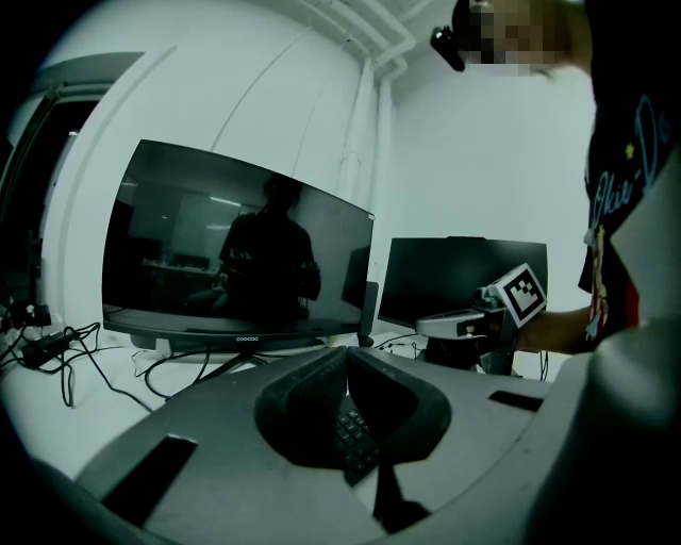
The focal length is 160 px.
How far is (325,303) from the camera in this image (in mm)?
396

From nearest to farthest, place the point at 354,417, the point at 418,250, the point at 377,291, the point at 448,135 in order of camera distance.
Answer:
the point at 354,417
the point at 418,250
the point at 377,291
the point at 448,135

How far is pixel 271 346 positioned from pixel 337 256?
330mm

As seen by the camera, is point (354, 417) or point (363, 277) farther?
point (363, 277)

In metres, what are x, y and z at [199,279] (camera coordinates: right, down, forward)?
(-0.261, 0.016, 0.233)

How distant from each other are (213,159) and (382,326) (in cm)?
94.0

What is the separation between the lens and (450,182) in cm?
74.4

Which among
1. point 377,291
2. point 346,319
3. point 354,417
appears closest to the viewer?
point 354,417

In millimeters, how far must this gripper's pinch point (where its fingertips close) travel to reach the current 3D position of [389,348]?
572

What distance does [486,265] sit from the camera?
400 mm

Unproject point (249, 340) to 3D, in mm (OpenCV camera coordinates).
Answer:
(-194, 143, 287)

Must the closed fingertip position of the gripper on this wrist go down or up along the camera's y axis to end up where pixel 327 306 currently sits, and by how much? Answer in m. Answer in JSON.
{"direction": "down", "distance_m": 0.037}

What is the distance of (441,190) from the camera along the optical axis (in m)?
0.778

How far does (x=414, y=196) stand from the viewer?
0.874 m

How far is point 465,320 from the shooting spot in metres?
0.170

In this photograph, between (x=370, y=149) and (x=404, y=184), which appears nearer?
(x=370, y=149)

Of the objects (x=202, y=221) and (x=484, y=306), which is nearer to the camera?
(x=484, y=306)

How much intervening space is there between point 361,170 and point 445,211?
50.0 centimetres

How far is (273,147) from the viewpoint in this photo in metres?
0.498

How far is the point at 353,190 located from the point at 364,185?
7.20 inches

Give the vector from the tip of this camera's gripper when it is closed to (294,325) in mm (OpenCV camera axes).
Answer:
(-122, 73, 240)

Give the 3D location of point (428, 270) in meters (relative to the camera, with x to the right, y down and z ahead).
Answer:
(0.291, 0.001, 0.517)

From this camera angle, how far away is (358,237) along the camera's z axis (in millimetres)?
448

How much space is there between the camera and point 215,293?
251 mm

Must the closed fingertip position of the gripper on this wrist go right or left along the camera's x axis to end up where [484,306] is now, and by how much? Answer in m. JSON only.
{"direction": "right", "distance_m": 0.199}

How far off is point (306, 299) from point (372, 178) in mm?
759

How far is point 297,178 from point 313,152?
162mm
